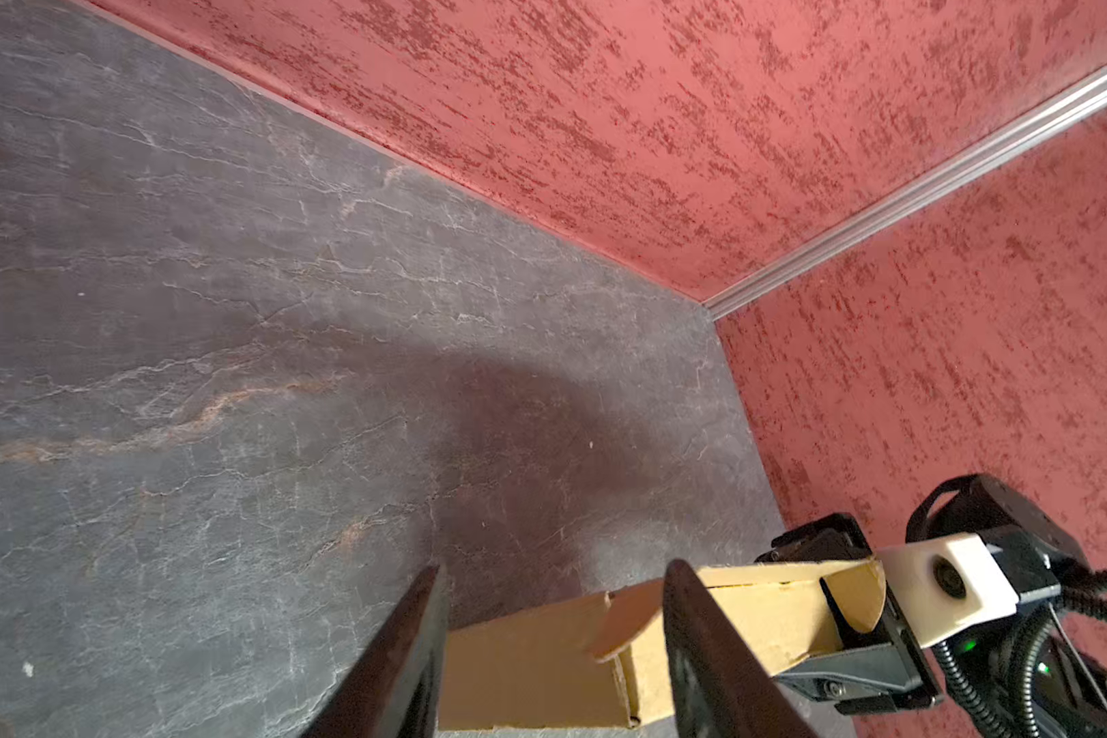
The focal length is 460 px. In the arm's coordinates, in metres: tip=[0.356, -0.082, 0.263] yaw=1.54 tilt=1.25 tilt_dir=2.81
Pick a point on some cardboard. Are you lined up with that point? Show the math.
Cardboard: pixel (557, 665)
Where the gripper would land if lowered vertically: (223, 672)
Gap right in the image ≈ 0.090 m
Gap up in the image ≈ -0.002 m
Image right, in the arm's axes = (cos(yaw), sin(yaw)) = (cos(1.54), sin(1.54)) = (0.031, 1.000)
Image up, in the arm's axes = (-sin(yaw), cos(yaw)) = (-1.000, 0.031)
Move = gap right * image right + gap up * image up = 0.090 * (0.031, 1.000) + (-0.002) * (-1.000, 0.031) = (0.005, 0.090) m
New position = tip + move = (0.356, -0.082) + (0.005, 0.090) = (0.361, 0.008) m
Distance to move = sqrt(0.005^2 + 0.090^2) = 0.090 m
Lined up (within 0.02 m)? 0.090 >= 0.02, so no
